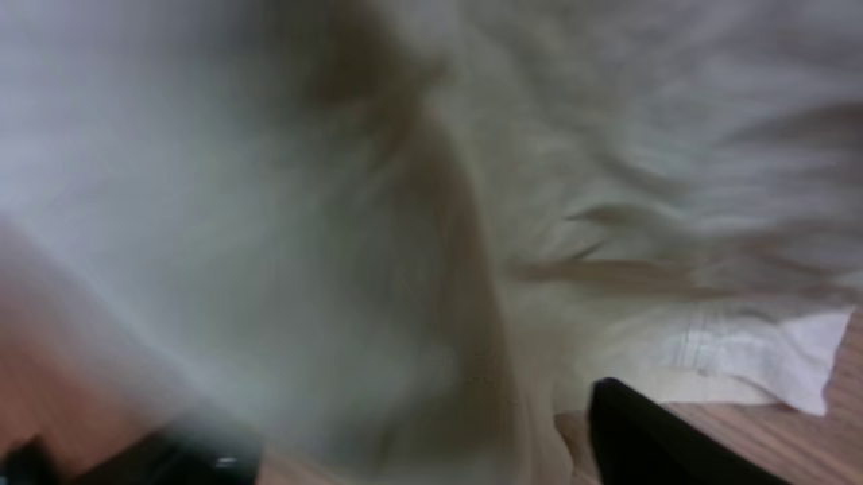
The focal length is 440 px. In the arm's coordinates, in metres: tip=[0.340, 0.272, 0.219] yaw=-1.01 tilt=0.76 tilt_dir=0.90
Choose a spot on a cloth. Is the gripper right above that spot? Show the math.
Cloth: at (267, 159)
Going straight down, the gripper lands at: (527, 376)
Gap right in the picture ~ -0.231 m
Gap up in the picture ~ 0.194 m
Picture right, in the arm's axes = (cos(yaw), sin(yaw)) = (cos(-1.01), sin(-1.01)) = (0.532, -0.847)
Picture up, in the arm's axes = (-sin(yaw), cos(yaw)) = (0.847, 0.532)
Move = gap right * picture right + gap up * picture up = -0.231 * (0.532, -0.847) + 0.194 * (0.847, 0.532) = (0.041, 0.299) m
Target = tip + move = (0.340, 0.272) + (0.041, 0.299) = (0.381, 0.571) m
Length of the move = sqrt(0.041**2 + 0.299**2) = 0.302 m
Lined up (within 0.02 m)? 0.302 >= 0.02, so no
